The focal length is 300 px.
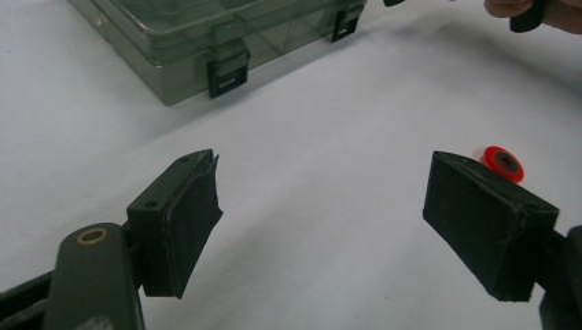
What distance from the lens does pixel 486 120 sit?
0.235m

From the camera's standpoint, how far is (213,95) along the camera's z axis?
176mm

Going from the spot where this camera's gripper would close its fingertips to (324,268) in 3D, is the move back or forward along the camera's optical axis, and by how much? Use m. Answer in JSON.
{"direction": "forward", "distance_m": 0.030}

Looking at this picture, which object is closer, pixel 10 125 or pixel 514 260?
pixel 514 260

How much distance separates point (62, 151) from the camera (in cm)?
14.5

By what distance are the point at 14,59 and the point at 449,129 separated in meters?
0.280

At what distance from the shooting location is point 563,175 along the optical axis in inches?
8.62

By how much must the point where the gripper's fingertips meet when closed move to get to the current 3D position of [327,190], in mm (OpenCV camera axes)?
(10, 12, 55)

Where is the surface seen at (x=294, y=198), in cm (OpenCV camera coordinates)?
(0.2, 1.8, 15.9)

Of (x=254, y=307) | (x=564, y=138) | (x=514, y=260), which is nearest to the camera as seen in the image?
(x=514, y=260)

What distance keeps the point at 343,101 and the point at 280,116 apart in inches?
1.99

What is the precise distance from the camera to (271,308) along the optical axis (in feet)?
0.418

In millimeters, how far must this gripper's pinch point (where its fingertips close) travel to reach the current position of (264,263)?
55

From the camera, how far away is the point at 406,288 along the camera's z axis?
0.145 meters

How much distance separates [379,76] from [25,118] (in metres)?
0.227

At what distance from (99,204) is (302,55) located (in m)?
0.167

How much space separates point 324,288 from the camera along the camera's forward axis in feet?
0.450

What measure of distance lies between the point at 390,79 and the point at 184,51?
6.26 inches

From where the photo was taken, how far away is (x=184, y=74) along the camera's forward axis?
161 millimetres

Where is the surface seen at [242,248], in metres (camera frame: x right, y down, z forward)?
(-0.023, 0.039, 0.139)

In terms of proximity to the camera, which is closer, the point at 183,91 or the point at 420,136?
the point at 183,91

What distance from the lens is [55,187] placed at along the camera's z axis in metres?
0.135

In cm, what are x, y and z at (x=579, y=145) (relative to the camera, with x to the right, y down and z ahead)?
(23.8, -1.7, 24.4)

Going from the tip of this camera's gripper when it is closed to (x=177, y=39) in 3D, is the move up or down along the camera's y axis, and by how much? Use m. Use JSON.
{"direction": "up", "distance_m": 0.062}

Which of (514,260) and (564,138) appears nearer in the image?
(514,260)

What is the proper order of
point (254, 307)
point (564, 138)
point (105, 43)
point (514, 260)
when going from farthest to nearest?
point (564, 138) > point (105, 43) > point (254, 307) > point (514, 260)

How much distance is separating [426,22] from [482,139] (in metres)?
0.151
